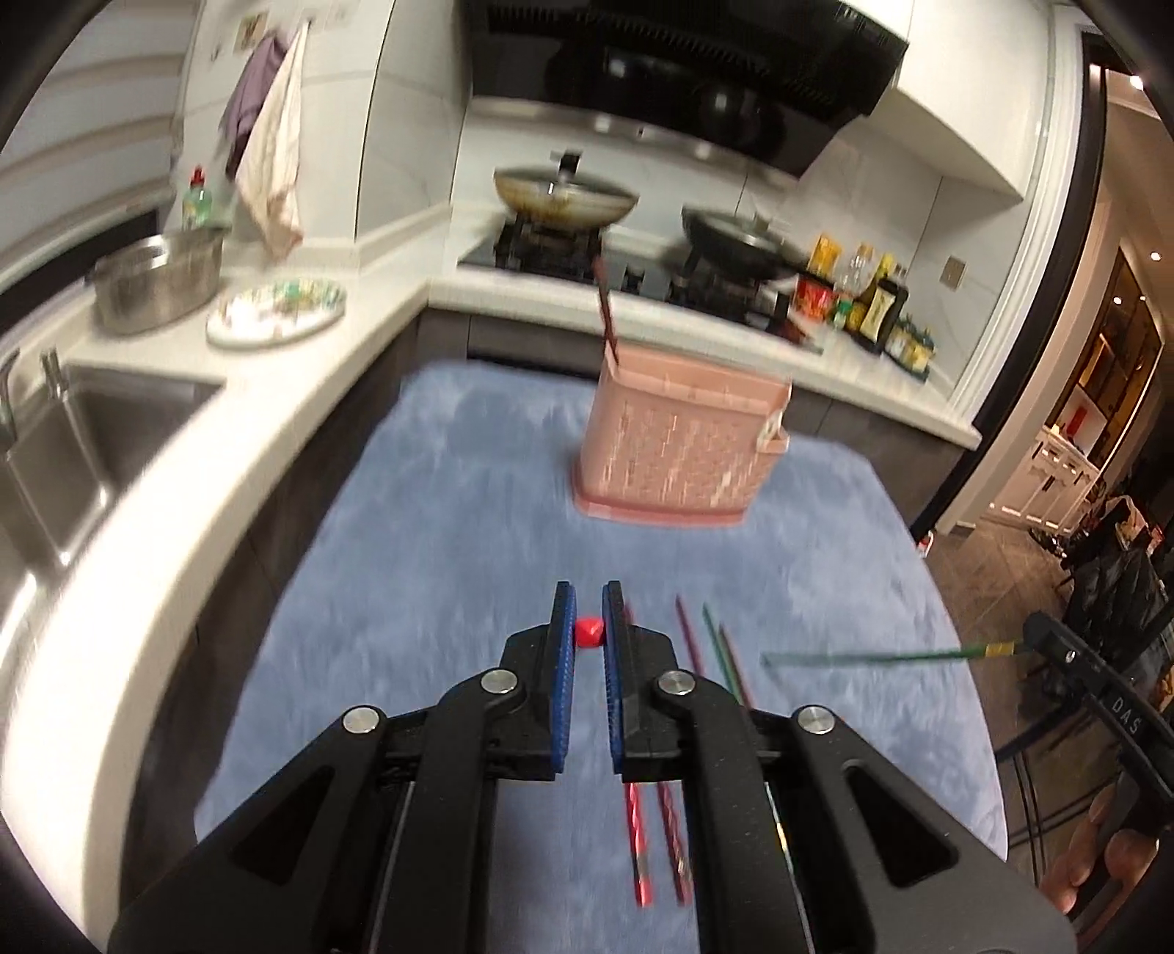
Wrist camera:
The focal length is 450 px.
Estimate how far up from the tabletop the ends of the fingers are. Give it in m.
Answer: The tips are 0.190 m up.
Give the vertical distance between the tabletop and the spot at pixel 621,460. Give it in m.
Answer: Its height is 0.065 m.
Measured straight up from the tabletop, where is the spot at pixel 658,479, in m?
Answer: Its height is 0.051 m.
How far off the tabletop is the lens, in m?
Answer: It's 0.300 m up.
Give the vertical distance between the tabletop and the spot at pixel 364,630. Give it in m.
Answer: Its height is 0.000 m.
